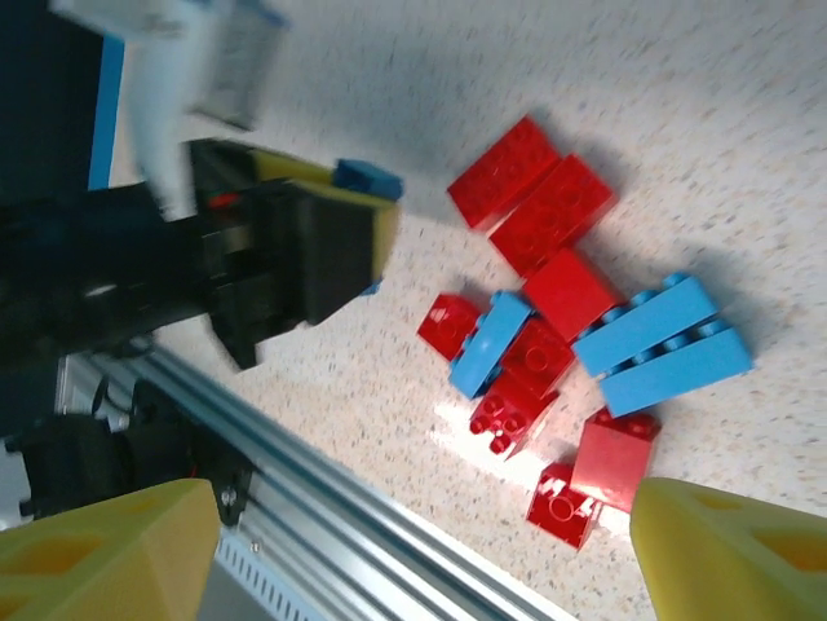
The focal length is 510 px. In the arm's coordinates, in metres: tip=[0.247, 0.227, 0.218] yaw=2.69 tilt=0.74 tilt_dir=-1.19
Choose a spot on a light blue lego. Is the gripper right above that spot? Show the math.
Light blue lego: at (690, 365)
Spot straight below the gripper: (632, 390)
Offset right in the image ≈ 0.025 m
Offset up in the image ≈ 0.013 m
Image right, in the arm's axes = (cos(yaw), sin(yaw)) = (cos(2.69), sin(2.69)) = (-0.900, 0.436)
Image up, in the arm's axes = (-sin(yaw), cos(yaw)) = (-0.436, -0.900)
Move = offset right · image right + offset up · image up = 0.025 · (-0.900, 0.436) + 0.013 · (-0.436, -0.900) = (-0.028, -0.001) m
Target = tip + move = (0.247, 0.227) + (-0.028, -0.001) = (0.219, 0.226) m
Distance to move = √((-0.028)² + (-0.001)²) = 0.028 m
Lined up (within 0.02 m)? 0.028 ≥ 0.02, so no
